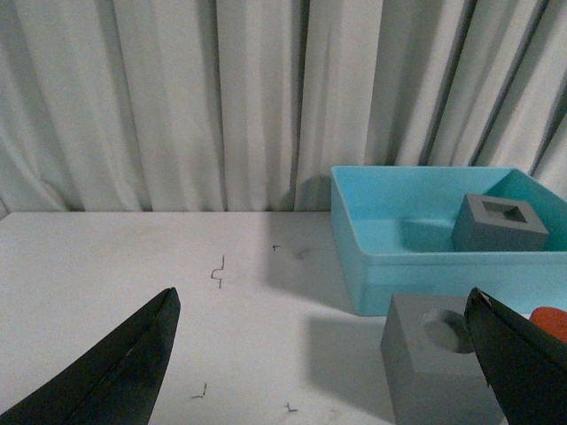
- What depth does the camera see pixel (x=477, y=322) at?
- around 0.095 meters
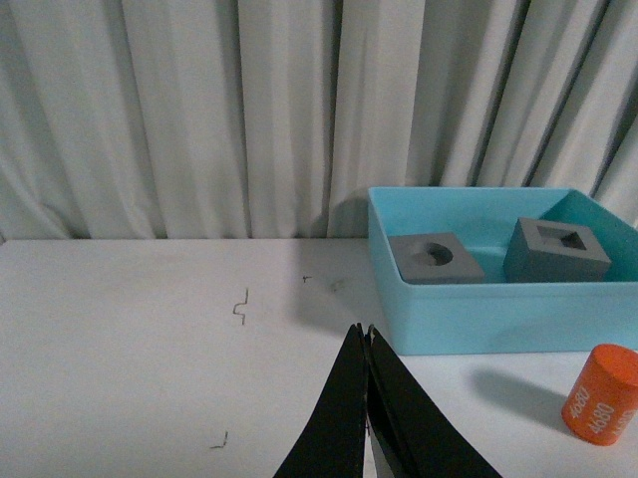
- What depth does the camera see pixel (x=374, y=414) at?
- around 0.080 meters
